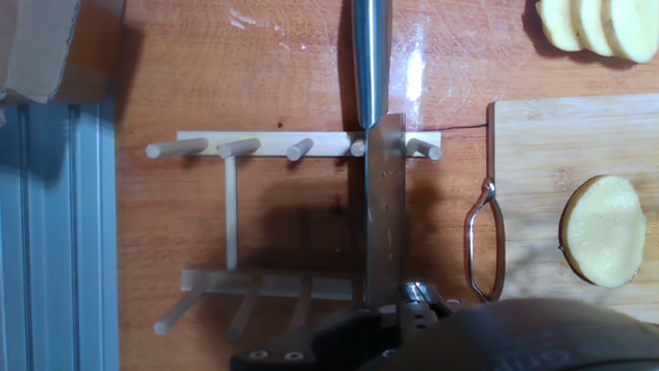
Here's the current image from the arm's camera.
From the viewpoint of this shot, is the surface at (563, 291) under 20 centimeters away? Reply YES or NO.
NO

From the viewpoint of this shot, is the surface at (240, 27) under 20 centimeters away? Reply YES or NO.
NO

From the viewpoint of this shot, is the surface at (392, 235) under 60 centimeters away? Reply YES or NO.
YES

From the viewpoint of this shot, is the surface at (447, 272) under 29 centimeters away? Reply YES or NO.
NO

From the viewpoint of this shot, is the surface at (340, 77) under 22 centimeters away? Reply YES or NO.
NO

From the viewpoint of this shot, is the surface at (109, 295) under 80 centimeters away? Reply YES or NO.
YES

